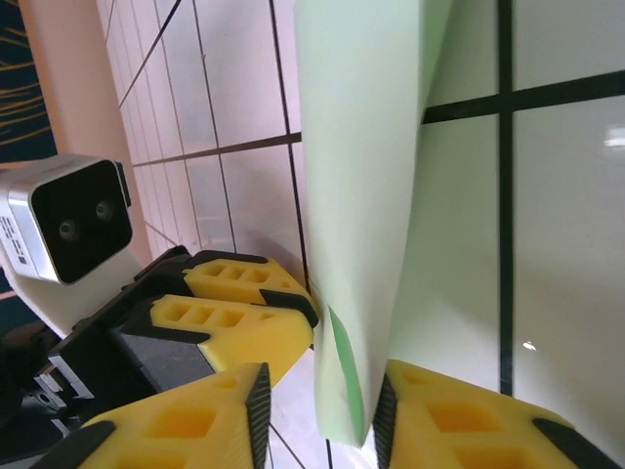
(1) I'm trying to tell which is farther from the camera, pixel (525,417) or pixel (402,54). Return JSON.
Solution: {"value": "pixel (402,54)"}
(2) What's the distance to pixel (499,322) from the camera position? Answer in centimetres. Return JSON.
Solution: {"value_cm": 9.4}
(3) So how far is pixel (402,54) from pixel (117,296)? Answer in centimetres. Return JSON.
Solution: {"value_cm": 15.3}
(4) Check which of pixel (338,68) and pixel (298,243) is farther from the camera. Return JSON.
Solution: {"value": "pixel (298,243)"}
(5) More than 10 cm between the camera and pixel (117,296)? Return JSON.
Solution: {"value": true}
